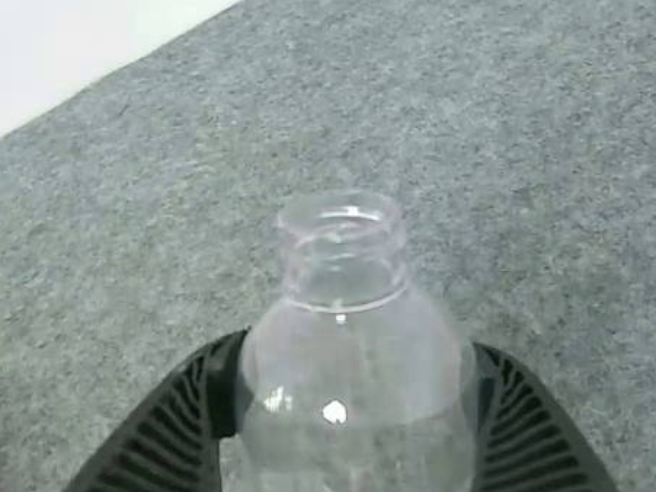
Question: Checking: how far is the point at (x=15, y=386) from my camera right now?
Answer: 320 millimetres

Question: Checking: how far is the point at (x=364, y=120) from my camera right now?
Answer: 337 millimetres

Question: Checking: how far is the point at (x=344, y=32) from my camera right now?
Answer: 379 millimetres

Question: Checking: how far is the point at (x=99, y=223) from my camera right now?
Answer: 358 millimetres

Question: Checking: how far is the point at (x=341, y=438) from my camera right now?
Answer: 113 millimetres

Question: Checking: how far is the point at (x=402, y=15) from my camera right now?
Answer: 373 millimetres

Question: Now find how far the point at (x=344, y=32) is from the point at (x=341, y=438).
Answer: 309 millimetres

Question: how far apart the point at (x=15, y=386) and the point at (x=364, y=120)
Answer: 211 millimetres

